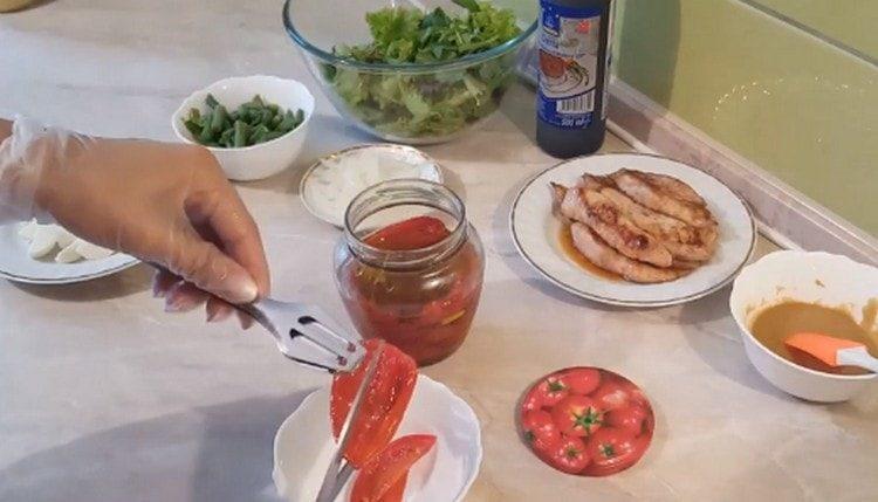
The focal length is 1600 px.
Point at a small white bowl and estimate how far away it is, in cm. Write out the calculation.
Location: (261, 151)
Opposite edges: (172, 117), (307, 128)
Span in the image = sqrt((307 - 172)^2 + (128 - 117)^2) = 135 px
True span ≈ 12.3 cm
Depth = focal length * true span / span in the image = 1600 * 12.3 / 135 = 145.8 cm
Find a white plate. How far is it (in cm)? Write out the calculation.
Location: (621, 291)
Opposite edges: (510, 224), (754, 245)
Span in the image = sqrt((754 - 510)^2 + (245 - 224)^2) = 245 px
True span ≈ 20.2 cm
Depth = focal length * true span / span in the image = 1600 * 20.2 / 245 = 131.9 cm
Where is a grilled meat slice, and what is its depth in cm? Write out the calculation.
Location: (659, 224)
Opposite edges: (582, 178), (712, 254)
Span in the image = sqrt((712 - 582)^2 + (254 - 178)^2) = 151 px
True span ≈ 12.3 cm
Depth = focal length * true span / span in the image = 1600 * 12.3 / 151 = 130.3 cm
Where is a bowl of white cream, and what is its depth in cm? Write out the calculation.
Location: (359, 176)
Opposite edges: (301, 196), (429, 156)
Span in the image = sqrt((429 - 301)^2 + (196 - 156)^2) = 134 px
True span ≈ 11.9 cm
Depth = focal length * true span / span in the image = 1600 * 11.9 / 134 = 142.1 cm
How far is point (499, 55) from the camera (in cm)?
143.0
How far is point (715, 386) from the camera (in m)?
1.22
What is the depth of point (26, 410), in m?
1.23
